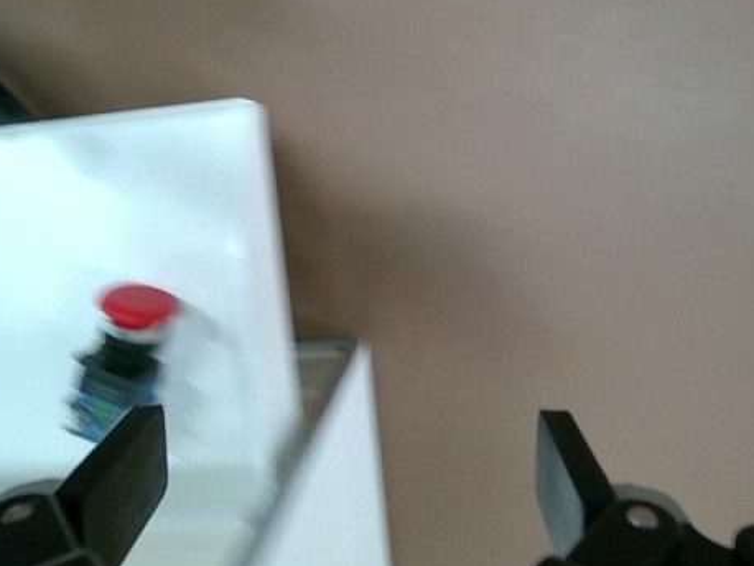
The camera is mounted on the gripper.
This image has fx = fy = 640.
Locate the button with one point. (134, 316)
